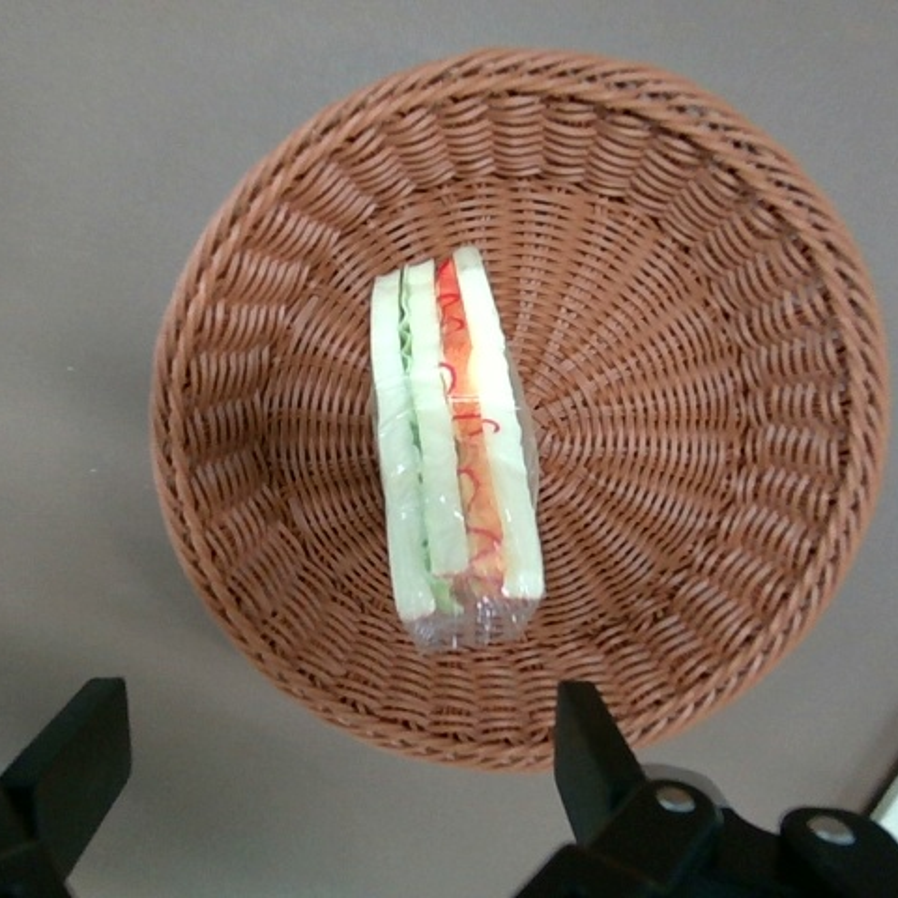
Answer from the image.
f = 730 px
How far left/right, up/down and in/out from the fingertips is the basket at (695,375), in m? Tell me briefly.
0.143m to the right, 0.062m up and 0.169m forward from the fingertips.

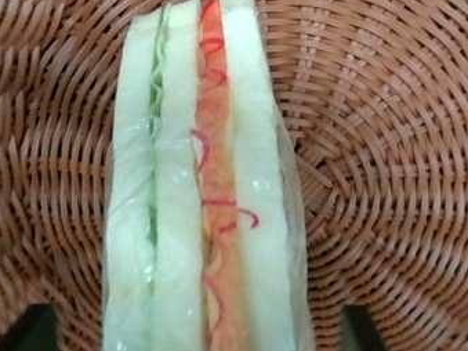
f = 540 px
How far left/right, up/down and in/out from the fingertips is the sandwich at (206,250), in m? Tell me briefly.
0.003m to the right, 0.029m up and 0.019m back from the fingertips.

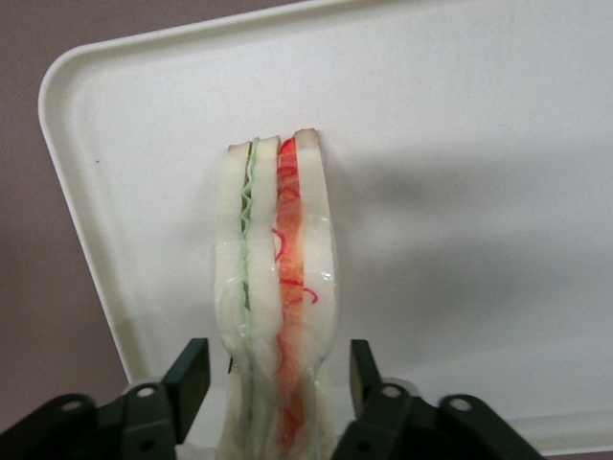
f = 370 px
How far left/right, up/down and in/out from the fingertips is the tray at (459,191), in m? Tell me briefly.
0.091m to the right, 0.069m up and 0.042m forward from the fingertips.

